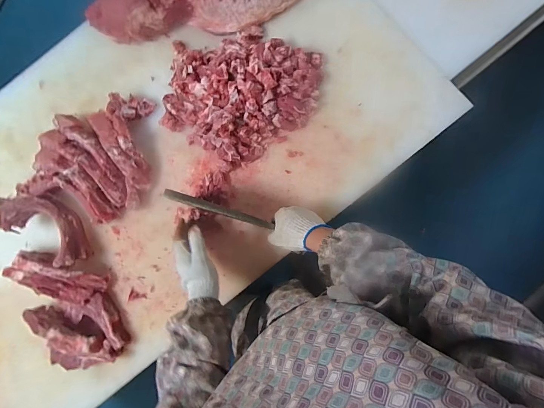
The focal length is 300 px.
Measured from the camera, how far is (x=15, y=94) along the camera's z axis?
79.7cm

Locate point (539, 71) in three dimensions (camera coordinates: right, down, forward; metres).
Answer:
(1.473, -0.728, 1.673)

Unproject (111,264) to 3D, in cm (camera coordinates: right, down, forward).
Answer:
(-40.1, 15.1, 76.0)

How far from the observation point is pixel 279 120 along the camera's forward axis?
71.0 centimetres

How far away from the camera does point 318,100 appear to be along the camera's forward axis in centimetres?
71.9

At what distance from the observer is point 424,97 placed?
694mm

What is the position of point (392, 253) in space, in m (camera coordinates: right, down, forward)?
(0.180, 0.074, 0.456)

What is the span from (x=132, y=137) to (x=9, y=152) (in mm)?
356

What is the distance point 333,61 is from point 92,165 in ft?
2.047

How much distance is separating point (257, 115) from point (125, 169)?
0.328 metres

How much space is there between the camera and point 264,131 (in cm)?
71.5

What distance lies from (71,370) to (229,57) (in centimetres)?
84.4

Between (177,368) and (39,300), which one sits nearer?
(177,368)

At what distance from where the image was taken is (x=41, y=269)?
2.218 ft

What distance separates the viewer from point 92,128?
713 mm

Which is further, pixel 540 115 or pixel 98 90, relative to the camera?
pixel 540 115

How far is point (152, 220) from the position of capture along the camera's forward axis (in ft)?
2.480

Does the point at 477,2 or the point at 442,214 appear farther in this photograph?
the point at 442,214

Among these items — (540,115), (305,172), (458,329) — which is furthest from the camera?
(540,115)

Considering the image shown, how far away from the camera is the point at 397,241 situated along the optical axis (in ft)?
1.617

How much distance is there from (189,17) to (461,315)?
2.810ft

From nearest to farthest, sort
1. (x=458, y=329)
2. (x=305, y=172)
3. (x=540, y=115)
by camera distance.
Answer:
(x=458, y=329), (x=305, y=172), (x=540, y=115)

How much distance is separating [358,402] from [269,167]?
54.8 centimetres
